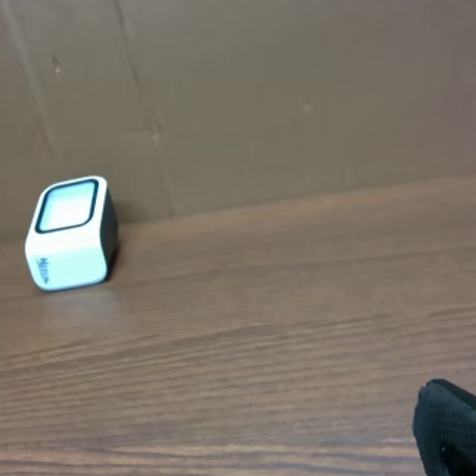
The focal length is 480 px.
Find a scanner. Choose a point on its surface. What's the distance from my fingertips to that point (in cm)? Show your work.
Where the fingertips would meet: at (187, 402), depth ≈ 9.5 cm
Scanner: at (72, 232), depth ≈ 52.7 cm
Forward = object depth - fingertip depth = 52.7 - 9.5 = 43.2 cm
Right of the fingertips ≈ -12.7 cm
Down from the fingertips ≈ -2.9 cm
Distance = sqrt(forward^2 + right^2 + down^2) = sqrt(43.2^2 + (-12.7)^2 + (-2.9)^2) = 45.1 cm
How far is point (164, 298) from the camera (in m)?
0.48
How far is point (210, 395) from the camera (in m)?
0.35
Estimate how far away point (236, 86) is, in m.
0.57
